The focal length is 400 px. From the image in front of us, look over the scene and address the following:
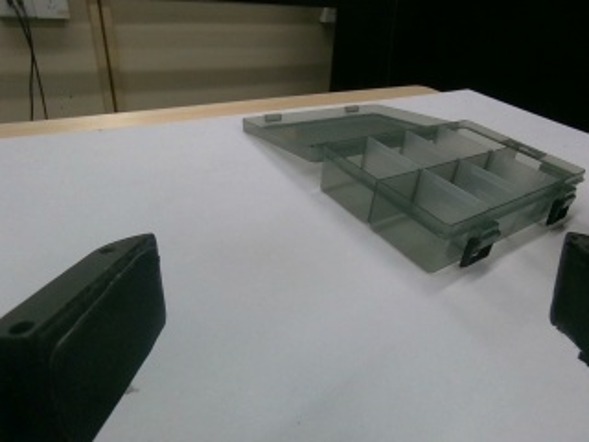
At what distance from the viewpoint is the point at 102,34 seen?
131.5 centimetres

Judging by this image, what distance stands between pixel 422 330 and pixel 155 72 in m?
1.507

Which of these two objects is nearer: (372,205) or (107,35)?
(372,205)

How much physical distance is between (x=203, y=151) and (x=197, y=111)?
16.7 centimetres

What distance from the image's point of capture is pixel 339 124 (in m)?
0.466

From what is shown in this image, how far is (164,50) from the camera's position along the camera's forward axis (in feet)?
4.775

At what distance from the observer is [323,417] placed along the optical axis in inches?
6.82

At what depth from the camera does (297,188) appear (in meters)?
0.337

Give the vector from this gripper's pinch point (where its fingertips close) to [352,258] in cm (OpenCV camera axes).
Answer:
(2.3, 1.8, 15.4)

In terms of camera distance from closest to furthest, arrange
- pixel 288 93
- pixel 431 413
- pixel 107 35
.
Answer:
pixel 431 413 < pixel 107 35 < pixel 288 93

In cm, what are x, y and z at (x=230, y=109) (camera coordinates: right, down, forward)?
(-8.5, -14.9, 54.1)

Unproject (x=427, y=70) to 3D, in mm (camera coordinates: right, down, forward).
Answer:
(470, -527, 1375)

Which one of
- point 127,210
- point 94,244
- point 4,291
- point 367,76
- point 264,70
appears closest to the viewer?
point 4,291

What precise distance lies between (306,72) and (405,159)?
168.4cm

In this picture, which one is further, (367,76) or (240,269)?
(367,76)

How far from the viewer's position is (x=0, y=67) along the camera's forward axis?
1198 mm

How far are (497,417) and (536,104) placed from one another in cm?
110.1

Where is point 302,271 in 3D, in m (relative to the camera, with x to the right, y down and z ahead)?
(0.005, 0.032, 0.251)

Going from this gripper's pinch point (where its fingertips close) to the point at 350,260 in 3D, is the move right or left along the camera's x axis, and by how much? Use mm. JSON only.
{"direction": "right", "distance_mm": 22}

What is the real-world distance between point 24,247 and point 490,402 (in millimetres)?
271

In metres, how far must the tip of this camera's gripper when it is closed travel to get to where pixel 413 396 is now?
0.111

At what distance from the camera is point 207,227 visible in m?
0.281

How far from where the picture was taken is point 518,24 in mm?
1043

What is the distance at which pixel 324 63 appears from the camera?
1.900 metres

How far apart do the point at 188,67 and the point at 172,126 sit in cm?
124.5

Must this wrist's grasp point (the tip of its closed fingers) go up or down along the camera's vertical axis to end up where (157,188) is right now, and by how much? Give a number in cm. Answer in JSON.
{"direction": "up", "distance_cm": 3.2}

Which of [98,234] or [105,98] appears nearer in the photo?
[98,234]
